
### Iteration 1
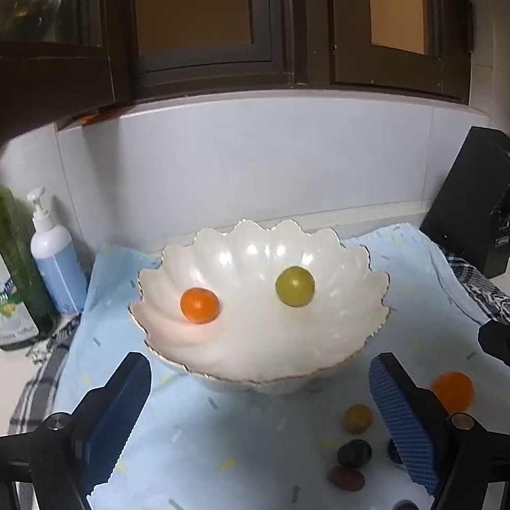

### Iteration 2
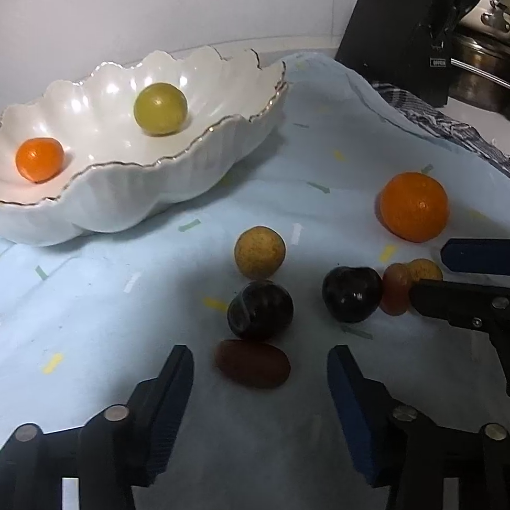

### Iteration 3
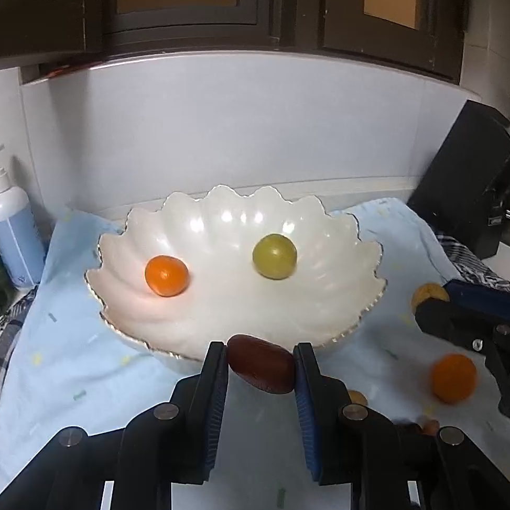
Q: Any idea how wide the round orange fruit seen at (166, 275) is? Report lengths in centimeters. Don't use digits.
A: Five centimetres
